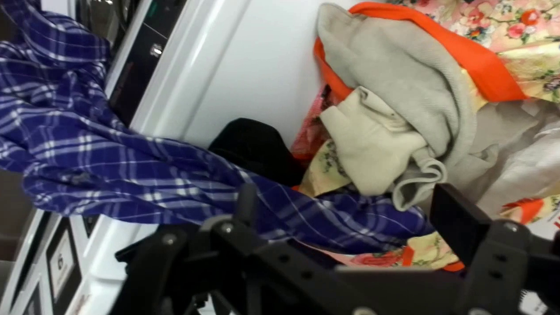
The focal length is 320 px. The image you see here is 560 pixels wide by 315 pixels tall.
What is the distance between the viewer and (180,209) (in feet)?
1.29

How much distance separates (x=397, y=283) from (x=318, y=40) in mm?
408

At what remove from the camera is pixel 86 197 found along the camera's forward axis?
1.441ft

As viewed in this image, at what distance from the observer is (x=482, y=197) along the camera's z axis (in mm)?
502

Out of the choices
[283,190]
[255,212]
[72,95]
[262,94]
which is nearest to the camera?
[255,212]

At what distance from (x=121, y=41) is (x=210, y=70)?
317mm

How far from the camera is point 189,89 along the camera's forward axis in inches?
16.26

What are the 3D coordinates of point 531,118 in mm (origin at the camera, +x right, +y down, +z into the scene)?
(397, -62, 511)

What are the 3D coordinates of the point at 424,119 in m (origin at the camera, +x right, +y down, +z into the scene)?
(0.157, -0.041, 0.352)

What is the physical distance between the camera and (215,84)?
0.42m

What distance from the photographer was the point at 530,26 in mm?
391

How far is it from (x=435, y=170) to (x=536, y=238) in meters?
0.26

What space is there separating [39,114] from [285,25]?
0.40m

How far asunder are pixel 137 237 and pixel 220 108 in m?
0.23

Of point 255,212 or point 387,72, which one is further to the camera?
point 387,72

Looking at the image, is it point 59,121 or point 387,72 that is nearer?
point 387,72

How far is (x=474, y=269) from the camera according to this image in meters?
0.09

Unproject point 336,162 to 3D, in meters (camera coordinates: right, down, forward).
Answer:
(0.067, 0.005, 0.382)

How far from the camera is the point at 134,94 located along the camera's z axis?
1.616 ft

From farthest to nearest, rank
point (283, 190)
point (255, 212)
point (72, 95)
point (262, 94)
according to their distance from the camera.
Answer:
1. point (72, 95)
2. point (262, 94)
3. point (283, 190)
4. point (255, 212)

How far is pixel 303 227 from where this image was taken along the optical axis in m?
0.35

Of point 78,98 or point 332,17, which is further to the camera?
point 78,98

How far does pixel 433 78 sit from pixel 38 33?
65.3 centimetres
